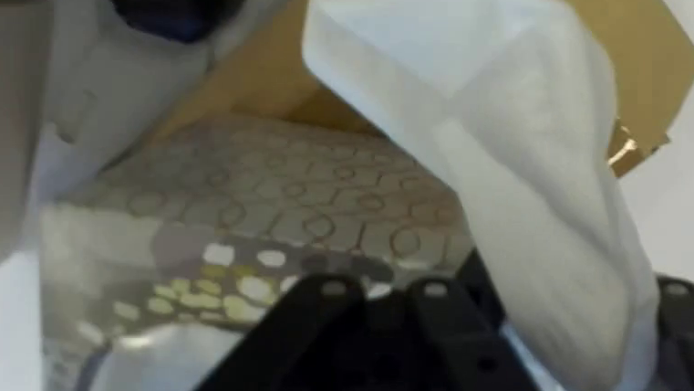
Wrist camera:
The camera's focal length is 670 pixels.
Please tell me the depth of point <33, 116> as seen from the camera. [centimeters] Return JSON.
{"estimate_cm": 34.0}
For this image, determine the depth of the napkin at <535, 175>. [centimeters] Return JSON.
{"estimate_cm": 13.5}
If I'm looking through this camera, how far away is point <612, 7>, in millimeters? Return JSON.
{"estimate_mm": 268}
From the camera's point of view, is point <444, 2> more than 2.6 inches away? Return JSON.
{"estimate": true}
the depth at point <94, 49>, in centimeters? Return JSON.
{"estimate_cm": 34.0}
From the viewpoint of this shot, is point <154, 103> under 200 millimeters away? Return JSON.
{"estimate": false}
